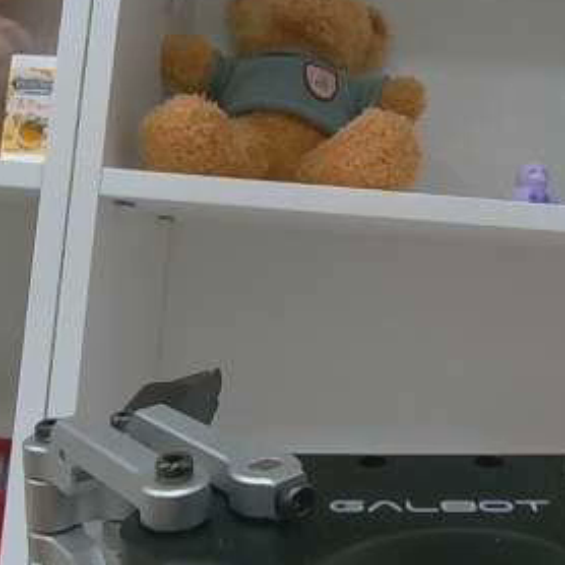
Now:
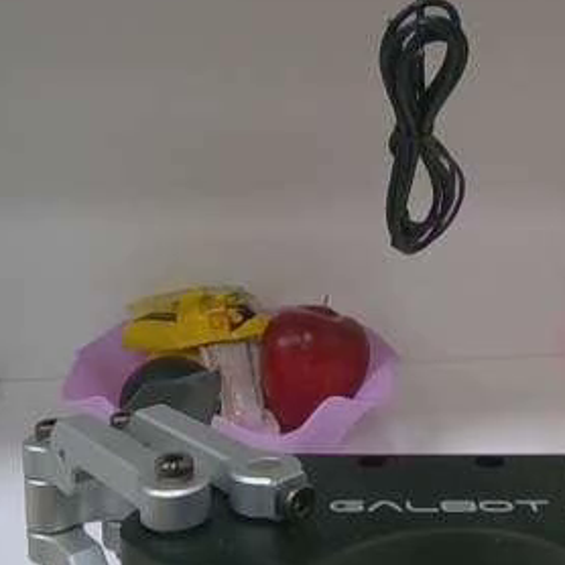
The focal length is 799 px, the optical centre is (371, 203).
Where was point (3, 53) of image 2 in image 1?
[431, 320]
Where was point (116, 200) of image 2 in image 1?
[503, 440]
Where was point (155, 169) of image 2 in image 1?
[535, 417]
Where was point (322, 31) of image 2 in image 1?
out of view
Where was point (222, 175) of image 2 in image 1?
out of view
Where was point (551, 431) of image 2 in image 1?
out of view
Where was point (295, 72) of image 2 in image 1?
out of view
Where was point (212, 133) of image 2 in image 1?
out of view
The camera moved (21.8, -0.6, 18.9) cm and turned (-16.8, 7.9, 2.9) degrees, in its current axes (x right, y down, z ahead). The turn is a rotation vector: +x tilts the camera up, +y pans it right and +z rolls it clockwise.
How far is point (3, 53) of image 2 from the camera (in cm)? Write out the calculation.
Match in image 1: (431, 320)
Lens distortion: small
Without the rotation = (431, 320) rotated by (16.8, -7.9, -2.9) degrees = (320, 83)
Parallax in x = 320 - 3 = 317 px
Pixels from centre = 320 - 371 = -51 px
Depth = (focal length * move right - pixels from centre * move ahead) / parallax = (799 * 21.8 - (-51) * 18.9) / 317 = (17418.2 - (-963.9)) / 317 = 18382.1 / 317 = 58.0 cm
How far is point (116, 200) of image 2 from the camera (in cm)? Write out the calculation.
Match in image 1: (503, 440)
Lens distortion: small
Without the rotation = (503, 440) rotated by (16.8, -7.9, -2.9) degrees = (393, 194)
Parallax in x = 393 - 116 = 277 px
Pixels from centre = 393 - 371 = 22 px
Depth = (focal length * move right - pixels from centre * move ahead) / parallax = (799 * 21.8 - 22 * 18.9) / 277 = (17418.2 - 415.8) / 277 = 17002.4 / 277 = 61.4 cm
